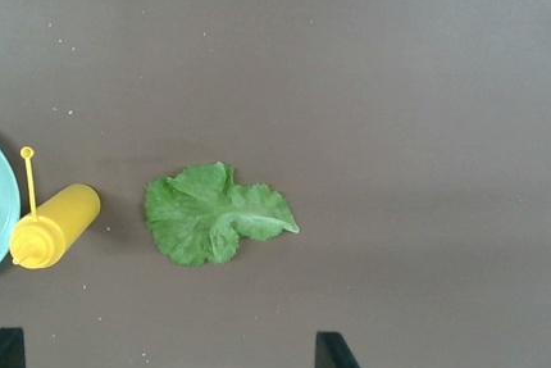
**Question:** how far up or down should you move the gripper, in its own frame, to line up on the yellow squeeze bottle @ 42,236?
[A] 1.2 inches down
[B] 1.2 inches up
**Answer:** [A]

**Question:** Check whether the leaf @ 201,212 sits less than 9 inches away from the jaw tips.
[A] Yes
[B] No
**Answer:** [B]

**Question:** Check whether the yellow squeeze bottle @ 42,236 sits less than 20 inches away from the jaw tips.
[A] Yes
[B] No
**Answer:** [A]

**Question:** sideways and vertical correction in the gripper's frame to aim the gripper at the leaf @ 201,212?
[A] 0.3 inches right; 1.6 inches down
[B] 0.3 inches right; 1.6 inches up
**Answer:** [A]

